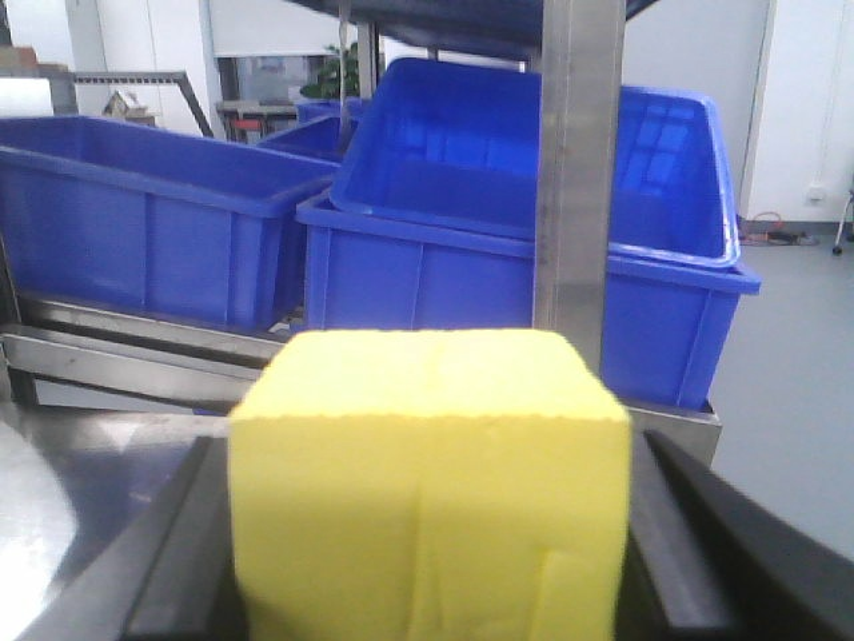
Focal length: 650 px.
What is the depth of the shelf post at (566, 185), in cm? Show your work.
Physical size ≈ 5.9 cm
Edges: (537, 184), (611, 187)
Size in pixels = √((611 - 537)² + (187 - 184)²) = 74 px
Distance from the camera = focal length × physical size / size in pixels = 650 × 5.9 / 74 = 51.8 cm
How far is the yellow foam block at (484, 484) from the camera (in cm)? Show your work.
Physical size ≈ 4.7 cm
Edges: (230, 484), (629, 484)
Size in pixels = 629 - 230 = 399 px
Distance from the camera = focal length × physical size / size in pixels = 650 × 4.7 / 399 = 7.7 cm
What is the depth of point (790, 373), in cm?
231.7
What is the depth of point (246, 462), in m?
0.077
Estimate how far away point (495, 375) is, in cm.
8.8
